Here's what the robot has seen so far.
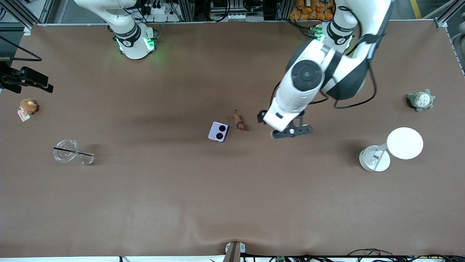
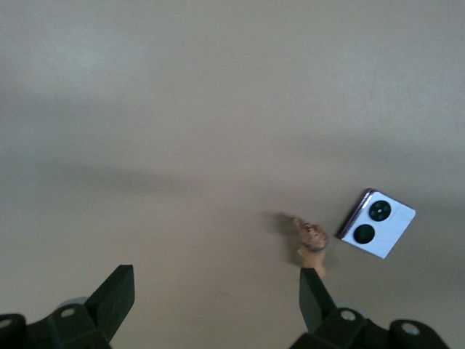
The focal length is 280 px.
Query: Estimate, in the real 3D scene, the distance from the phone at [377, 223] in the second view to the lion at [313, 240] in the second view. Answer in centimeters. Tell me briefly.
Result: Close to 12.2 cm.
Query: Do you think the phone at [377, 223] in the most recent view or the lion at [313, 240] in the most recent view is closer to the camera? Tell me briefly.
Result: The lion, it seems.
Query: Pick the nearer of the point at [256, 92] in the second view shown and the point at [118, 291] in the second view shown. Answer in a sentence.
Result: It's the point at [118, 291] in the second view shown.
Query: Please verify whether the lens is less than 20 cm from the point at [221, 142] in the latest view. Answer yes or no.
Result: no
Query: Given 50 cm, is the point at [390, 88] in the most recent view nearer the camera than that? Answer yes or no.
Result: yes
